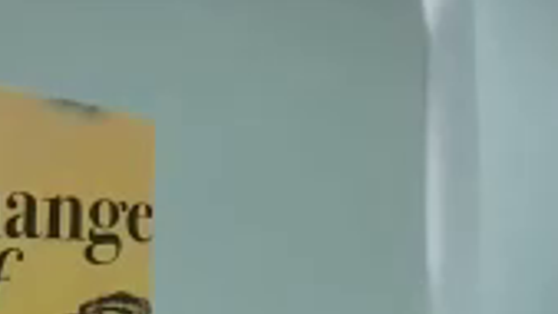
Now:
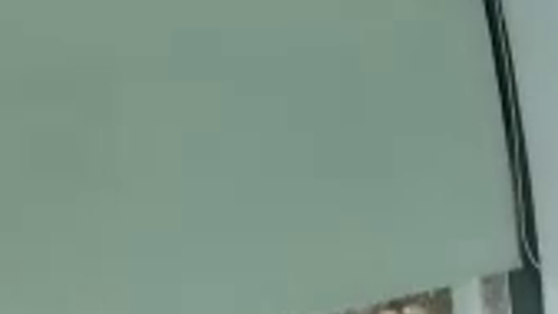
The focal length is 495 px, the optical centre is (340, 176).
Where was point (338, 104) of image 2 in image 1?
[282, 253]
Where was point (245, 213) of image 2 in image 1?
out of view
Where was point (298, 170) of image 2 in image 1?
[240, 305]
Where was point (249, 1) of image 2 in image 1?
[223, 154]
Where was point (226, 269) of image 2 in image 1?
out of view
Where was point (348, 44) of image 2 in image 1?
[299, 203]
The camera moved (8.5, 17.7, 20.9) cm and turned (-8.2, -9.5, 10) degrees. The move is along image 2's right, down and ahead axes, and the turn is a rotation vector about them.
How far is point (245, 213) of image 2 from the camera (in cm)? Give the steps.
Same point in image 1: out of view, so can't triangulate
Depth by eye ≈ 99.4 cm
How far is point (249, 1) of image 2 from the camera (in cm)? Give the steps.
Same point in image 1: (223, 154)
Lens distortion: too large to triangulate
Depth by eye ≈ 101.4 cm
